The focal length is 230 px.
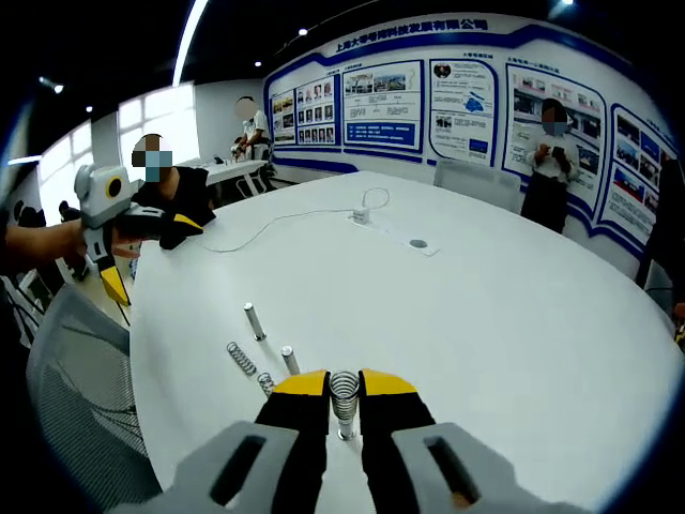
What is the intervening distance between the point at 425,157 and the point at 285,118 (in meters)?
2.87

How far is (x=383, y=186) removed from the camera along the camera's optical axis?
91.9 centimetres

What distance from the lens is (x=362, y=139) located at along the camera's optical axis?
8.153 feet

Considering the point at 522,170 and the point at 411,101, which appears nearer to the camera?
the point at 522,170

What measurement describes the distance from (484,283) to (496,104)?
6.287ft

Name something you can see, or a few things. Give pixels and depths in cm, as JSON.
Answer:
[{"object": "pin", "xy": [345, 432], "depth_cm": 15.6}]

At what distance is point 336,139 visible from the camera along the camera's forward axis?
9.148 feet

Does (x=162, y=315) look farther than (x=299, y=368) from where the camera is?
Yes

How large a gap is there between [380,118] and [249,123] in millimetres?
1679

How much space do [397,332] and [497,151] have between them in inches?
78.64

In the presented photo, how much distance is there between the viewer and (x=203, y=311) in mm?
312

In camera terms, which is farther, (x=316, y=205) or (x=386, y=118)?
(x=386, y=118)

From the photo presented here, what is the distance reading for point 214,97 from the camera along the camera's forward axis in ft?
9.63

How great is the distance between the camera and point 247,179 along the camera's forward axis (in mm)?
2012

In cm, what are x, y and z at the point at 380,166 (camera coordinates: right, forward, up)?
(40.4, 248.8, 117.0)

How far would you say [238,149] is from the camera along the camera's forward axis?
2394mm

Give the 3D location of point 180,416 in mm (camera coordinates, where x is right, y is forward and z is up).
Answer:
(-192, 162, -174)

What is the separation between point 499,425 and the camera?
15.3 cm
